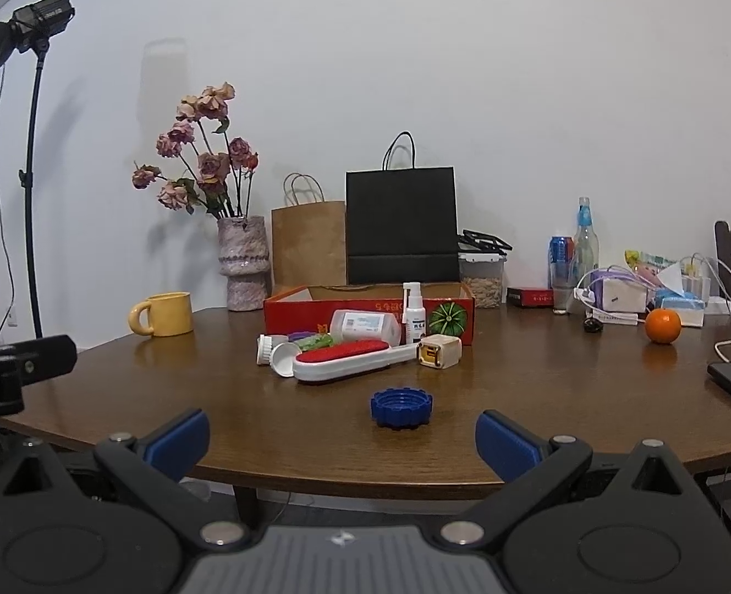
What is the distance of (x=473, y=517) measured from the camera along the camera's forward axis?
0.197ft

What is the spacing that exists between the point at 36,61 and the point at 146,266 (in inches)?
48.44

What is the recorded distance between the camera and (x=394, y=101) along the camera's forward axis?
98.3 cm

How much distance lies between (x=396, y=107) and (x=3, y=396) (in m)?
1.050

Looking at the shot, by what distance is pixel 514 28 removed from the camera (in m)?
0.894

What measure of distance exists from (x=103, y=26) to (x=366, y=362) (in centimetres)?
164.0

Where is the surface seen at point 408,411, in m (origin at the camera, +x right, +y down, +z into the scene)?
(0.037, 0.095, 0.331)

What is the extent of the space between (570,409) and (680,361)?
264 millimetres

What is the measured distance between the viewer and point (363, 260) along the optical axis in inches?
37.04

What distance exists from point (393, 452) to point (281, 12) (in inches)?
48.01

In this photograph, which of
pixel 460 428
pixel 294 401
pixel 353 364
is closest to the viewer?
pixel 460 428

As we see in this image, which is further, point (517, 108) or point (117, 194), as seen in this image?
point (117, 194)

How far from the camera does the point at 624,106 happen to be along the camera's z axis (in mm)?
870

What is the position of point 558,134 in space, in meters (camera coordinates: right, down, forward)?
(0.502, -0.425, 0.922)

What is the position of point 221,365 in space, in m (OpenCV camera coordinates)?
(-0.199, 0.093, 0.536)

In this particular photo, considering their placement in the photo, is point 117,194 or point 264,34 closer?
point 264,34

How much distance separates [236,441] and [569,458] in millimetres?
300

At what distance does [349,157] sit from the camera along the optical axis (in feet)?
3.353

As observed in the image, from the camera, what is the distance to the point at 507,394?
39.8cm

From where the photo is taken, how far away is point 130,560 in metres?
0.041

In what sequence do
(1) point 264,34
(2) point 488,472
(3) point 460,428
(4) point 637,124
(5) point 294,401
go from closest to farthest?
(2) point 488,472 → (3) point 460,428 → (5) point 294,401 → (4) point 637,124 → (1) point 264,34

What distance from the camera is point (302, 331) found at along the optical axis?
24.70 inches

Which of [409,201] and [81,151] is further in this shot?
[81,151]
